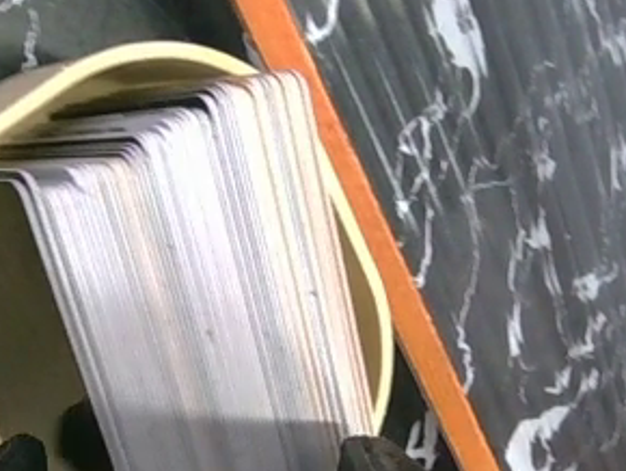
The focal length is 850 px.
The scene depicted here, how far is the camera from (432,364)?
0.689 feet

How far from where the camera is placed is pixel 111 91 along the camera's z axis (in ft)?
0.477

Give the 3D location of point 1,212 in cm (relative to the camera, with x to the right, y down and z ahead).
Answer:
(-4.5, -0.3, 12.1)

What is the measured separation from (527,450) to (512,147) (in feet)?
0.328

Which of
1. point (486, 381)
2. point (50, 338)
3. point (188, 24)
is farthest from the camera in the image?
point (486, 381)

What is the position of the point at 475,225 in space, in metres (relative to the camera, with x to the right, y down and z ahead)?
(0.047, -0.002, 0.255)

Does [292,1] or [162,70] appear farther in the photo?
[292,1]

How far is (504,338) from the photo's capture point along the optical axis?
26.9 centimetres

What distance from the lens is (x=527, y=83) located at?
26.2 cm

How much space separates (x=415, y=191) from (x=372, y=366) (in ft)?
0.246

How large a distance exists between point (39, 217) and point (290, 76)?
0.151ft

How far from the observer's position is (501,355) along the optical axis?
0.883ft

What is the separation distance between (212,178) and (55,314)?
1.23 inches

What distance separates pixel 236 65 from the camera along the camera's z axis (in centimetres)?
14.5

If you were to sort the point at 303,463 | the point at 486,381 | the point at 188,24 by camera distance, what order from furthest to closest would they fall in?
the point at 486,381 → the point at 188,24 → the point at 303,463

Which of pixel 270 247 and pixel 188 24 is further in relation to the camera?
pixel 188 24

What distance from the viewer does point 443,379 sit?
21.2 cm

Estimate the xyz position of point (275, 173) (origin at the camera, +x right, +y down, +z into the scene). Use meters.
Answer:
(-0.006, -0.009, 0.137)

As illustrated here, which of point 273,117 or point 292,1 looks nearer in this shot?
point 273,117

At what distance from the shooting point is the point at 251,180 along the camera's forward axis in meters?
0.134

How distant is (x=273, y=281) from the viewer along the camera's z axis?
139 millimetres

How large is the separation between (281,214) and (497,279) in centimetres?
14.0

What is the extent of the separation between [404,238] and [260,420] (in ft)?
0.356
